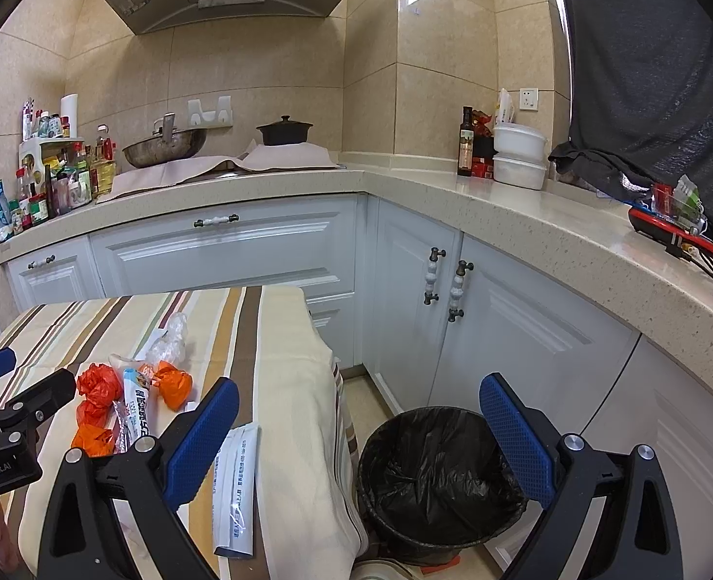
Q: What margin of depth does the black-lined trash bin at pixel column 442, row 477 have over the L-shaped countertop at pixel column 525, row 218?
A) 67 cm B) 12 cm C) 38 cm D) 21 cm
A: B
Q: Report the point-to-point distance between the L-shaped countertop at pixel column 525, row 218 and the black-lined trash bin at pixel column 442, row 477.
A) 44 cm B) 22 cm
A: A
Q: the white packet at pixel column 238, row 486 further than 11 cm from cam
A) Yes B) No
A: A
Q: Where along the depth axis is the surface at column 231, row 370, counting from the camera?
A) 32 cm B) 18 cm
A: A
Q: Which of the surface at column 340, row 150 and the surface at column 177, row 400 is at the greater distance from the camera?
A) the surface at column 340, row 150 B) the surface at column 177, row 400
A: A
